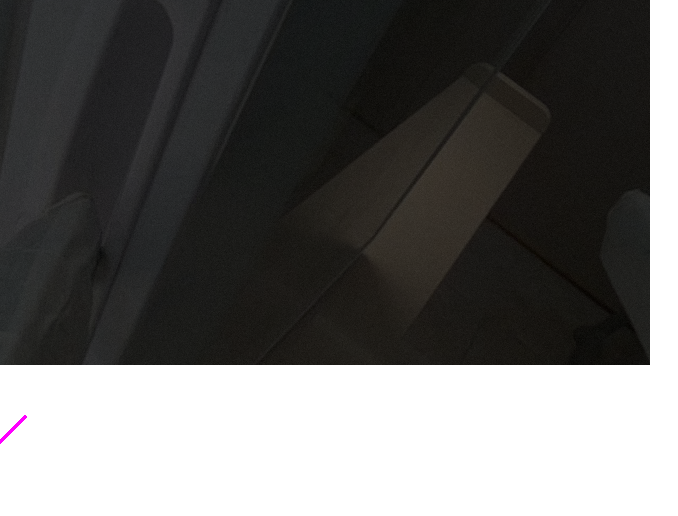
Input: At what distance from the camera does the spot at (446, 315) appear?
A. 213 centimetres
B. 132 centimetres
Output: A
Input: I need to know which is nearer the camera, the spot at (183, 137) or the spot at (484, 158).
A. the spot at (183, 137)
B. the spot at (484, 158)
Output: A
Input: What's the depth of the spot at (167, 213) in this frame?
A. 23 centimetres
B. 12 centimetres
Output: B
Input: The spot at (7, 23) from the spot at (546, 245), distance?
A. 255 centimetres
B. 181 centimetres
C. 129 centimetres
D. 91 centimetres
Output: A
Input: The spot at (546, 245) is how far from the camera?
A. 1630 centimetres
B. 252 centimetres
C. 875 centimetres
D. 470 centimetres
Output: B
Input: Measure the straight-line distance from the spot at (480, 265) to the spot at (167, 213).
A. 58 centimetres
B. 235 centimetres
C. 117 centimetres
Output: B
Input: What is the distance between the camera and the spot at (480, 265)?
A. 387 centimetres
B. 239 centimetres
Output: B
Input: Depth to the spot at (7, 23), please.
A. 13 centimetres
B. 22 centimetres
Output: A
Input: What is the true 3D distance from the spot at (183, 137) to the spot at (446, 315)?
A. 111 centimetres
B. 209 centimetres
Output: B
